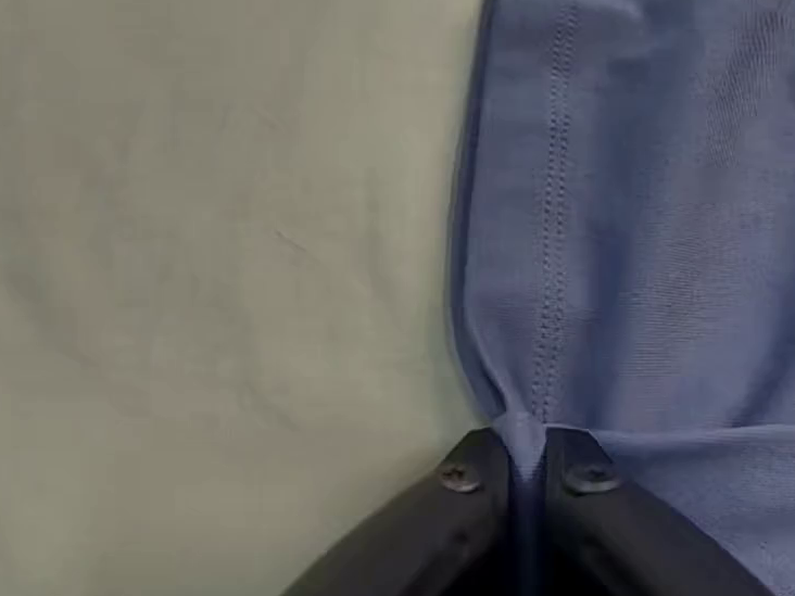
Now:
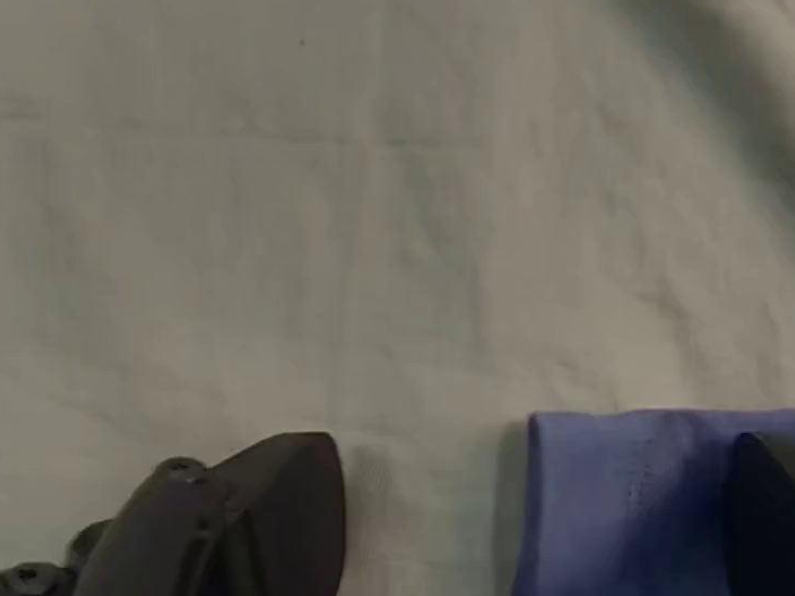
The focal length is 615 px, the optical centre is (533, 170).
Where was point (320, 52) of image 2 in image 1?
out of view
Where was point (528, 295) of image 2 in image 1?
out of view
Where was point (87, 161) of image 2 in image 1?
out of view
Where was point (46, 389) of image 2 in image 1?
out of view
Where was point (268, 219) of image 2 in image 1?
out of view
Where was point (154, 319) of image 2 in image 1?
out of view
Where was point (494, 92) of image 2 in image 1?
out of view
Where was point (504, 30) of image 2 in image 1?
out of view
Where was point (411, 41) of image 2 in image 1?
out of view
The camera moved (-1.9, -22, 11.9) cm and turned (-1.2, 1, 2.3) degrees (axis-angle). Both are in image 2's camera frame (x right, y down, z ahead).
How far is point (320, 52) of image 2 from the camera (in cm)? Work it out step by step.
Same point in image 1: out of view, so can't triangulate
Depth ≈ 14.5 cm
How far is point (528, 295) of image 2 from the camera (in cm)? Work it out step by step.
Same point in image 1: out of view, so can't triangulate
Depth ≈ 11.7 cm
